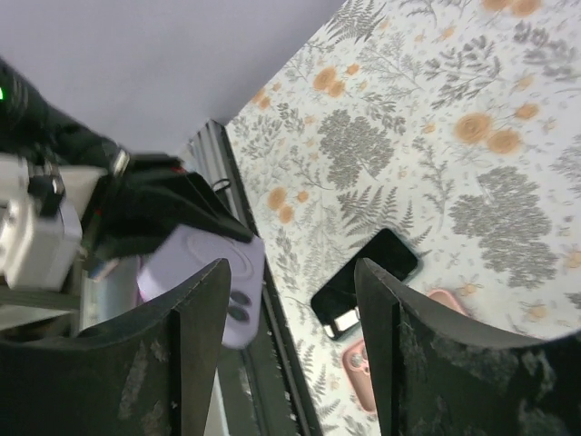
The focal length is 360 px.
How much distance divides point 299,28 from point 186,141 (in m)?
0.353

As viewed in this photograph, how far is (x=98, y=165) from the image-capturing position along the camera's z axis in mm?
253

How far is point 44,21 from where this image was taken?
571 millimetres

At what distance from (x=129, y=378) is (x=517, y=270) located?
374 mm

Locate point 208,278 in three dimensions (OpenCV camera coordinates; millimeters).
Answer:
(-28, 19, 118)

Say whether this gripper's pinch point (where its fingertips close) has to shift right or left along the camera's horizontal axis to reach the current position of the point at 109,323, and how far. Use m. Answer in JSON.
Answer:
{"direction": "left", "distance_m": 0.041}

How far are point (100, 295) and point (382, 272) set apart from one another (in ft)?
3.091

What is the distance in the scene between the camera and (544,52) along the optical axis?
38.8 cm

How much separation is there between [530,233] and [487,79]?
0.647 feet

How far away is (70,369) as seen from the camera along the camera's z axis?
4.8cm

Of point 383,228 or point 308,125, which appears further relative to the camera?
point 308,125

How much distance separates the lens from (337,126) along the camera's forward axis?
552 millimetres

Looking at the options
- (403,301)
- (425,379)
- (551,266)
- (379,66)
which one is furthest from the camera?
(379,66)

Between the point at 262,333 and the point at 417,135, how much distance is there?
348 mm

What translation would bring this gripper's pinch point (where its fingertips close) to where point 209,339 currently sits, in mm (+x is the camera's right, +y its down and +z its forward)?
(-26, 19, -33)

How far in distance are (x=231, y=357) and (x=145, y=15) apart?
58.9cm

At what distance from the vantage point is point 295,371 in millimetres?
470

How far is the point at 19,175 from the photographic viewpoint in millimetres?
169

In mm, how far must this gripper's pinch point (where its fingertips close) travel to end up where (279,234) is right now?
412

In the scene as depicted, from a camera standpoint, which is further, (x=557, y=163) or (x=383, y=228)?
(x=383, y=228)

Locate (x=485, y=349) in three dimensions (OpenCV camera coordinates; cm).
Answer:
(2.6, 1.7, 4.8)

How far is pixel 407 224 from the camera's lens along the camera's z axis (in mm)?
430

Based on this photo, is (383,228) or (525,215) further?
(383,228)

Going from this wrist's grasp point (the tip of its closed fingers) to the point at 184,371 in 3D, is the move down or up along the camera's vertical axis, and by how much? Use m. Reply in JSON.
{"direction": "down", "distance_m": 0.020}

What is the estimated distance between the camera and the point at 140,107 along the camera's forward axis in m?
0.736

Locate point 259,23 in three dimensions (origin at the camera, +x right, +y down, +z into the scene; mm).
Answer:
(-67, -379, 673)

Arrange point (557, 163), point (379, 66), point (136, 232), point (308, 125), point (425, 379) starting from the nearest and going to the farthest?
point (425, 379), point (136, 232), point (557, 163), point (379, 66), point (308, 125)
